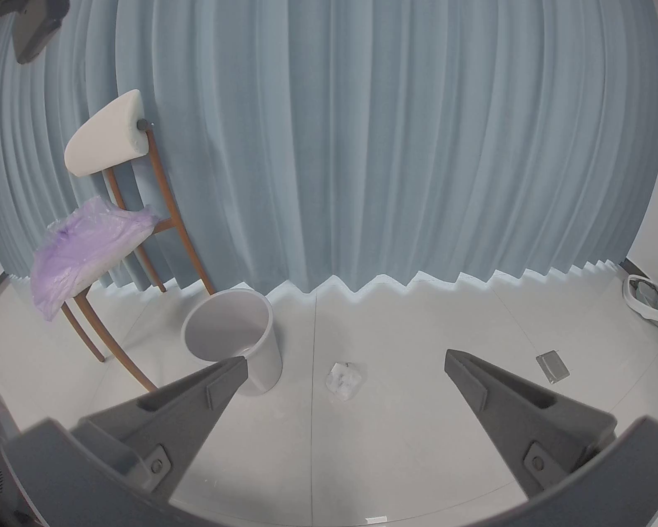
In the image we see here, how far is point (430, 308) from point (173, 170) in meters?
0.968

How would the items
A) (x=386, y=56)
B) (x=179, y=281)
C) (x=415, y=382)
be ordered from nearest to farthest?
(x=386, y=56), (x=415, y=382), (x=179, y=281)

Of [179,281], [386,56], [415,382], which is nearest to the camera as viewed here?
[386,56]

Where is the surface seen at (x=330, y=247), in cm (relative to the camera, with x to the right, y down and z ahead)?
(0.4, -6.1, 80.7)

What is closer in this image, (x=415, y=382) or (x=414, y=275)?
(x=415, y=382)

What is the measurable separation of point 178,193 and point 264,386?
621mm

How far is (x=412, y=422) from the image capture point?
45.1cm

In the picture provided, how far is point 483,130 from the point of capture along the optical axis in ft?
1.538

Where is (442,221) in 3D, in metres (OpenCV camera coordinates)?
(0.391, -0.145, 0.678)

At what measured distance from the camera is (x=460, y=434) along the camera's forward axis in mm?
398

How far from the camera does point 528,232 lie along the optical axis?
646mm

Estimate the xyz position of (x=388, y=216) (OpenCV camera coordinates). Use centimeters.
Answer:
(19.7, -15.6, 69.0)

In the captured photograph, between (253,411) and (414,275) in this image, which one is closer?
(253,411)

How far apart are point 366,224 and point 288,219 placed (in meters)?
0.252

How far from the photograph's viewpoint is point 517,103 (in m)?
0.394

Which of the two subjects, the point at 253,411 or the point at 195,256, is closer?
the point at 253,411

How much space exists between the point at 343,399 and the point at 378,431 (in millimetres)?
125

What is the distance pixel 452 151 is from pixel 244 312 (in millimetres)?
778

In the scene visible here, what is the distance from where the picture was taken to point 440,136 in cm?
49.4

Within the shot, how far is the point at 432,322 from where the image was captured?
2.250 feet

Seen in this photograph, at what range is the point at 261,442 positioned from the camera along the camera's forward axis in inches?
17.23

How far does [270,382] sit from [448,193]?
775mm

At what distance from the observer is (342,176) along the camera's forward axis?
2.026ft
